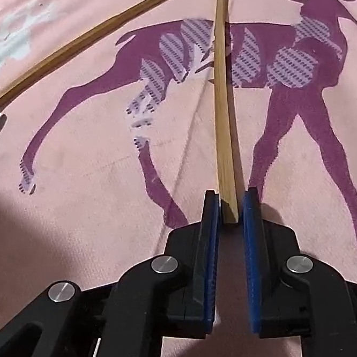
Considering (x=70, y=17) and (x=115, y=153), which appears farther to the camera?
(x=70, y=17)

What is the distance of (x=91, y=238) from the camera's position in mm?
132

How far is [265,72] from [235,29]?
0.042 meters

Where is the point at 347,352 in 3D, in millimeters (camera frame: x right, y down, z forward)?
(30, 36, 52)

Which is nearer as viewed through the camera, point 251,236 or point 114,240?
point 251,236

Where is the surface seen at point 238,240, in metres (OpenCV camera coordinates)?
(0.022, 0.023, 0.121)

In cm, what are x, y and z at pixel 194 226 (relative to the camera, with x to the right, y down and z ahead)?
(0.5, 1.5, 10.3)

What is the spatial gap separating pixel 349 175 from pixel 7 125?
0.589ft

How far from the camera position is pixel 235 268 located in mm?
116

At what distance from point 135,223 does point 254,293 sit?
66mm

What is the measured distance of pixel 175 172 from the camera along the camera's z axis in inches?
5.52

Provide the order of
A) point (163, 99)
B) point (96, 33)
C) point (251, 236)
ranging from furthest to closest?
point (96, 33)
point (163, 99)
point (251, 236)

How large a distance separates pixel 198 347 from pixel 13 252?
0.291 feet

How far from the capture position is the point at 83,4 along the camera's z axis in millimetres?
226

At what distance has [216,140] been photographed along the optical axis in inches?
5.64

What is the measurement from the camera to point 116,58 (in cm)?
18.5

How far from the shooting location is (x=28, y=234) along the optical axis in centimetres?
13.7

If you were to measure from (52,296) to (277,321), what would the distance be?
0.175ft

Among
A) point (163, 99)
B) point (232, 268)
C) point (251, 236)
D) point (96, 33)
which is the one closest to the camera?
point (251, 236)

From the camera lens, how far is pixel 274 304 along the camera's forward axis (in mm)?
74

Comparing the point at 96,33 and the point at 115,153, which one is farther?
the point at 96,33

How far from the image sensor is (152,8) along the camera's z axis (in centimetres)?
20.6

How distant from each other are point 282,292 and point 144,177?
0.081 metres
